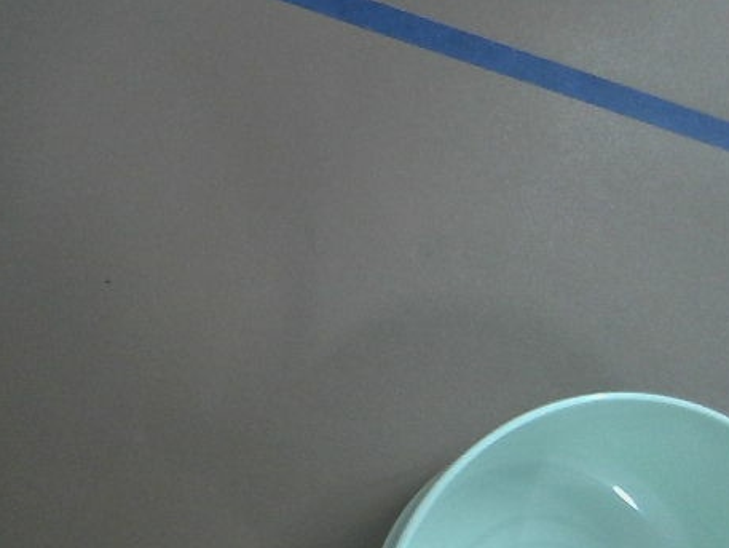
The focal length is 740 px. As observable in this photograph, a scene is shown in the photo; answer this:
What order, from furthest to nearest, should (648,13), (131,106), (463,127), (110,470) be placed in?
(648,13), (463,127), (131,106), (110,470)

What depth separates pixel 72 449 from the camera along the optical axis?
18.5cm

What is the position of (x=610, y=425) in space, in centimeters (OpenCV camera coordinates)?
(6.4, 4.0, 19.8)

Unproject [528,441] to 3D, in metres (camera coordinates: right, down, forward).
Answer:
(0.044, 0.045, 0.201)

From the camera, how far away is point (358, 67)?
22.4 centimetres

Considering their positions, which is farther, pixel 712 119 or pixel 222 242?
pixel 712 119

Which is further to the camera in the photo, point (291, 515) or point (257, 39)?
point (257, 39)

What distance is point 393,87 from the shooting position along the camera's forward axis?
0.225 metres

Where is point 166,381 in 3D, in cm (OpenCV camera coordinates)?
(-5.2, 2.8, 19.4)

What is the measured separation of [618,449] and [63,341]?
0.494 feet

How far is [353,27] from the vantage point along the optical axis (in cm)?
22.7

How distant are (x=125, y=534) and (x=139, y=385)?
37 millimetres

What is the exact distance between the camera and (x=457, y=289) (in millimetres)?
216

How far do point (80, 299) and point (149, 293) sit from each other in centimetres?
1.8

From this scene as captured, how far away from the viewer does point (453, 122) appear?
0.745ft

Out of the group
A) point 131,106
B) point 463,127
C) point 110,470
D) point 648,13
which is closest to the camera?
point 110,470

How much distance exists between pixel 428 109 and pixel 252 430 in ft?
0.354

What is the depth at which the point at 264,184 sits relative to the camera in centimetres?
21.0

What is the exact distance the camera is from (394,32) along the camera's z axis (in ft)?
0.751

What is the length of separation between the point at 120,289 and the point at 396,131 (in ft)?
0.302

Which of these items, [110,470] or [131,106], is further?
[131,106]

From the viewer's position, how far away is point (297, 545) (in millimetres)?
193

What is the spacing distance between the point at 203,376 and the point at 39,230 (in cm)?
5.9
